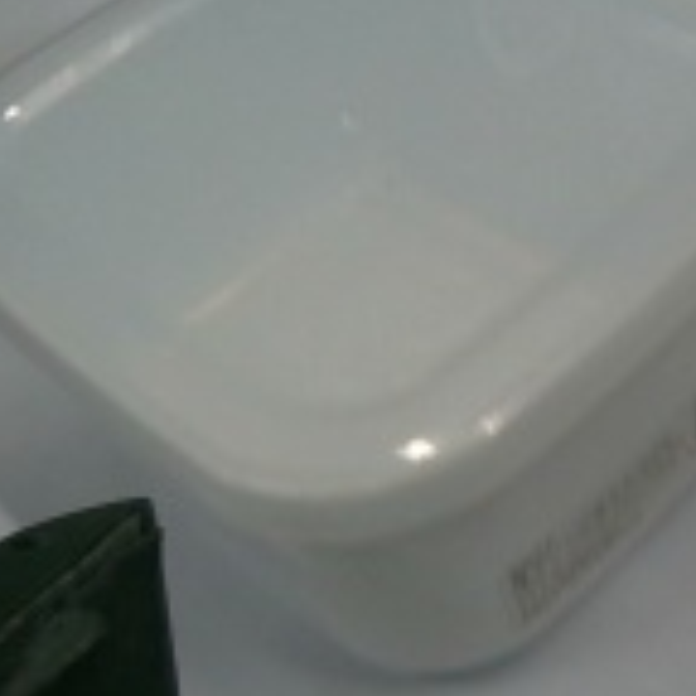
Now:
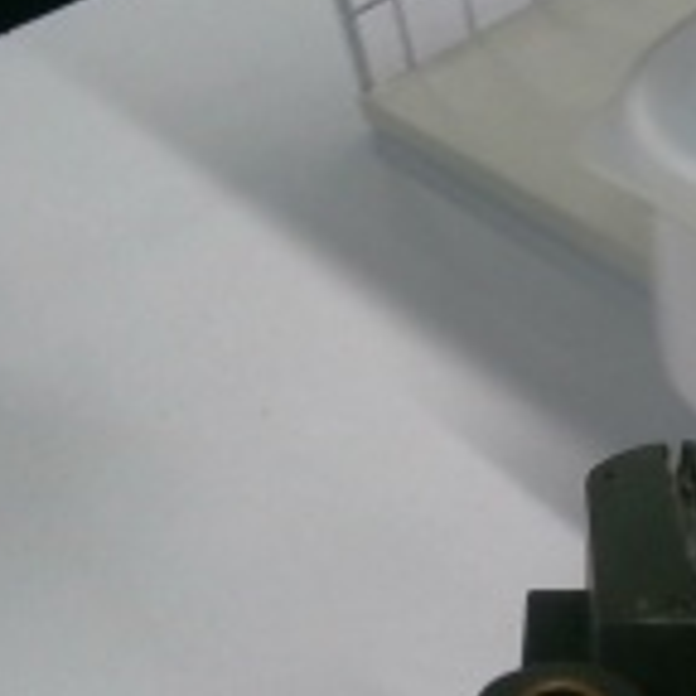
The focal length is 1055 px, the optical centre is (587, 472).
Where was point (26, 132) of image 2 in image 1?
out of view
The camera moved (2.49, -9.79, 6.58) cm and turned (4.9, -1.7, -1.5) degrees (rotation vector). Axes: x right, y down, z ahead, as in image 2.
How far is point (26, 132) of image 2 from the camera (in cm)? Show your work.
In image 1: out of view, so can't triangulate
Depth ~ 34.0 cm
